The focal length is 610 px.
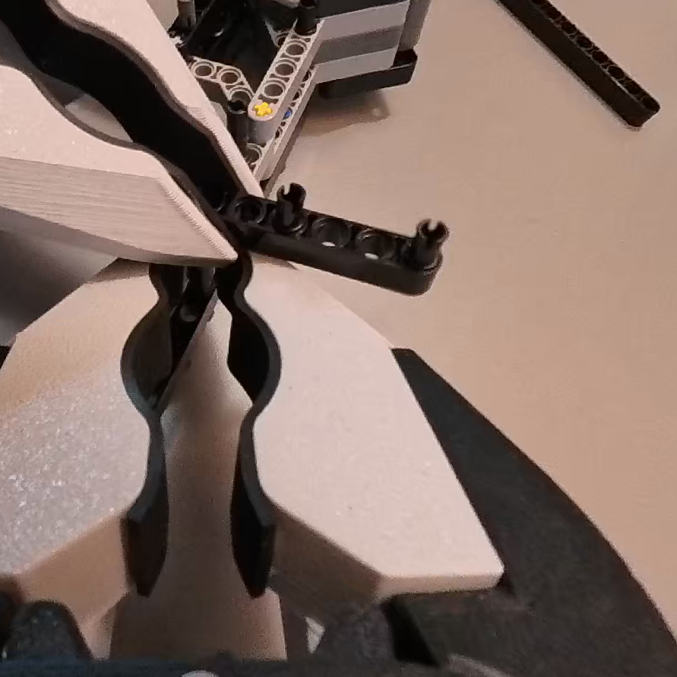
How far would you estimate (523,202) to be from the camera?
8.51 inches

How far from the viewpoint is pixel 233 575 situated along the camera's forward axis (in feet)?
0.49

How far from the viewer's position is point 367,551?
0.231 ft

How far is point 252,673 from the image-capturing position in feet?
0.18

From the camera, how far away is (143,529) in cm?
7.0

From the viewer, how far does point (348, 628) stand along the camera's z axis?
0.06 meters

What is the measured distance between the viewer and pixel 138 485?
0.07 m
